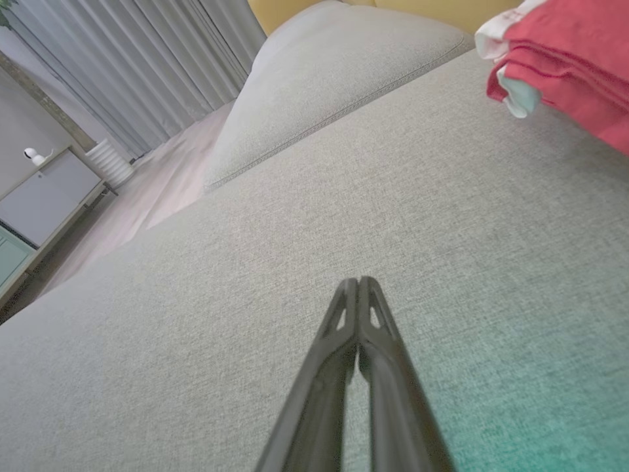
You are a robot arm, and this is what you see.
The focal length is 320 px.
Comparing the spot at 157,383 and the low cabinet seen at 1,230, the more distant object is the low cabinet seen at 1,230.
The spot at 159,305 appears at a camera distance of 24.8 cm.
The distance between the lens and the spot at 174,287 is 25.5 cm.
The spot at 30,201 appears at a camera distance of 224.2 cm.
